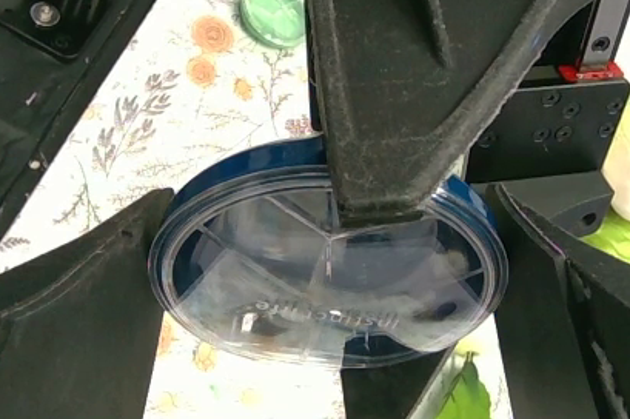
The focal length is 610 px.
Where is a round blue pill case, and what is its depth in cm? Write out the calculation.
Pixel: (245, 290)
Endpoints: (159, 232), (508, 274)
Size in pixels = √((508 − 159)² + (274 − 232)²) = 352 px
True size ≈ 7.0 cm
Depth = focal length × true size ÷ size in pixels = 610 × 7.0 ÷ 352 = 12.1 cm
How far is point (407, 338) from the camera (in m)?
0.14
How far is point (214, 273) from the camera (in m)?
0.12
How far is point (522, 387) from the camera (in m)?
0.12
